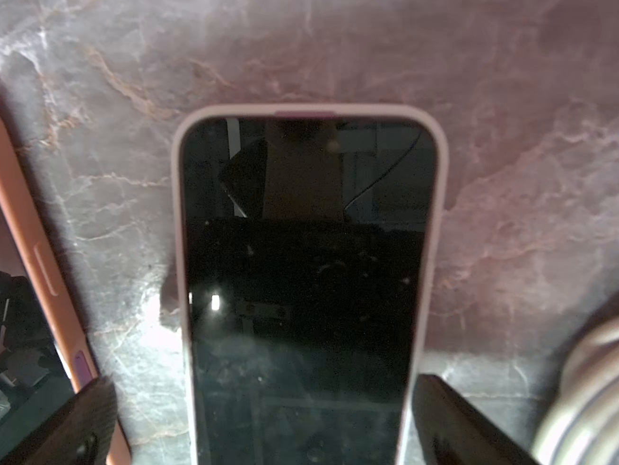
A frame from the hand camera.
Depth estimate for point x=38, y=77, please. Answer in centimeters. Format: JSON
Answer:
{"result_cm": 8.5}
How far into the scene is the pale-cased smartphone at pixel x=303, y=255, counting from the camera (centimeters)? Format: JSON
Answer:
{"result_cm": 9.9}
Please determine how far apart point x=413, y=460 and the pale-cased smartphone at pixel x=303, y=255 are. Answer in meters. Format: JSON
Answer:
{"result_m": 0.090}
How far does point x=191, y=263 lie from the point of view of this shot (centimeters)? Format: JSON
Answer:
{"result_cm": 9.7}
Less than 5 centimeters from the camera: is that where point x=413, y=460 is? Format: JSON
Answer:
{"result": false}
